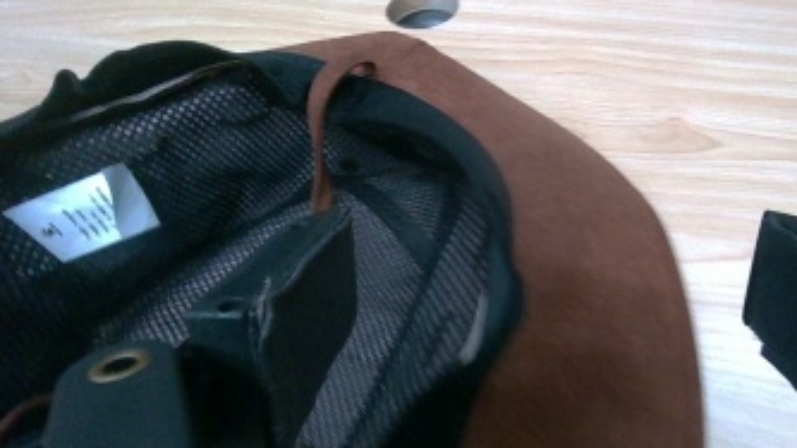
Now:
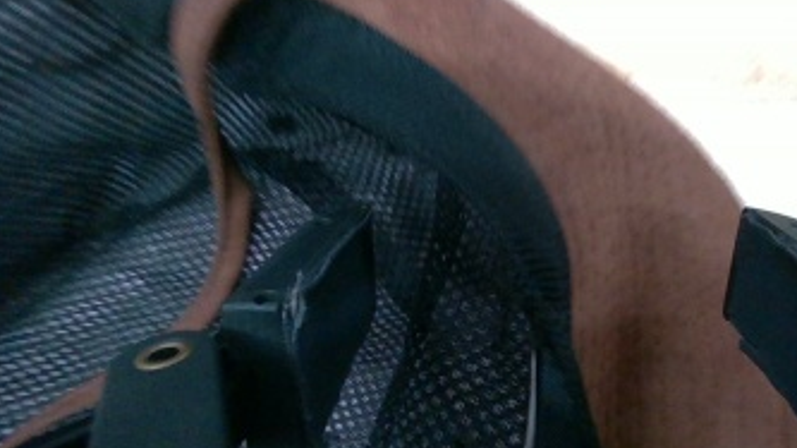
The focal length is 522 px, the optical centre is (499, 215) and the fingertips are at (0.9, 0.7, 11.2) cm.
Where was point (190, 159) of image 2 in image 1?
[287, 187]
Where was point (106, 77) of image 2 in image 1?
[256, 131]
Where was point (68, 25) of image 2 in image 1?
[242, 100]
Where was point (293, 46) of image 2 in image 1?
[366, 104]
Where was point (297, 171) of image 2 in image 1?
[364, 189]
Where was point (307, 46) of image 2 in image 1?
[373, 104]
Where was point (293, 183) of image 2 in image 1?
[362, 196]
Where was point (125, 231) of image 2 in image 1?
[242, 233]
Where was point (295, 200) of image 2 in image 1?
[362, 207]
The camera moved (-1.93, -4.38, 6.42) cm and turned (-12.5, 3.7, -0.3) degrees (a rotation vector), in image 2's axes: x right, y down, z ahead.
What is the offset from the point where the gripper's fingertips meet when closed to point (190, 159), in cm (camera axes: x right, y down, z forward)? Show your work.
Same point in image 1: (287, 187)
Lens distortion: small
Without the rotation = (287, 187) rotated by (12.5, -3.7, 0.3) degrees = (238, 66)
Shift in y = 66 - 159 = -93 px
Pixels from centre = 66 - 215 = -149 px
Depth = (focal length * move down - pixels from centre * move ahead) / shift = (522 * (-4.38) - (-149) * 6.42) / (-93) = (-2286.36 - (-956.58)) / (-93) = -1329.78 / (-93) = 14.3 cm
Right of the camera = (x - centre x) * depth / focal length = (190 - 499) * 14.3 / 522 = -8.5 cm
Down from the camera = (y - centre y) * depth / focal length = (159 - 215) * 14.3 / 522 = -1.5 cm
Offset = (right, down, depth) - fingertips = (-8.5, -1.5, 14.3) - (0.9, 0.7, 11.2) = (-9.4, -2.2, 3.1) cm
If I closed now, would that point be between the fingertips? no
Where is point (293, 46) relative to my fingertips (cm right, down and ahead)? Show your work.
Same point in image 1: (366, 104)
Lens distortion: small
Without the rotation = (366, 104) rotated by (12.5, -3.7, 0.3) degrees = (319, -28)
Shift in y = -28 - 46 = -74 px
Pixels from centre = -28 - 215 = -243 px
Depth = (focal length * move down - pixels from centre * move ahead) / shift = (522 * (-4.38) - (-243) * 6.42) / (-74) = (-2286.36 - (-1560.06)) / (-74) = -726.3 / (-74) = 9.8 cm
Right of the camera = (x - centre x) * depth / focal length = (293 - 499) * 9.8 / 522 = -3.9 cm
Down from the camera = (y - centre y) * depth / focal length = (46 - 215) * 9.8 / 522 = -3.2 cm
Offset = (right, down, depth) - fingertips = (-3.9, -3.2, 9.8) - (0.9, 0.7, 11.2) = (-4.8, -3.9, -1.4) cm
If I closed now, would that point be between the fingertips? no
